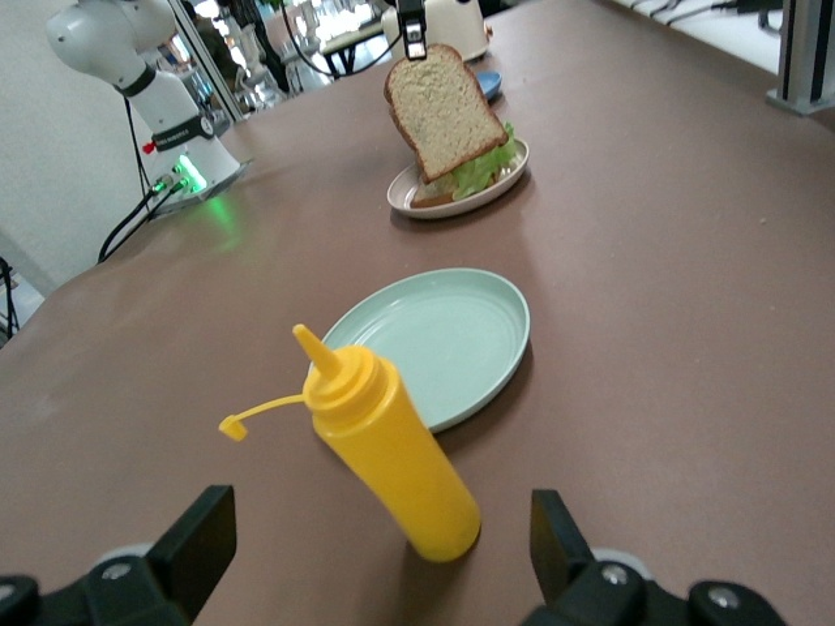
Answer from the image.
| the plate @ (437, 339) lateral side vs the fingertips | right |
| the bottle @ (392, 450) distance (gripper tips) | 2.7 inches |
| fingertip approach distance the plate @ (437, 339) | 11.4 inches |
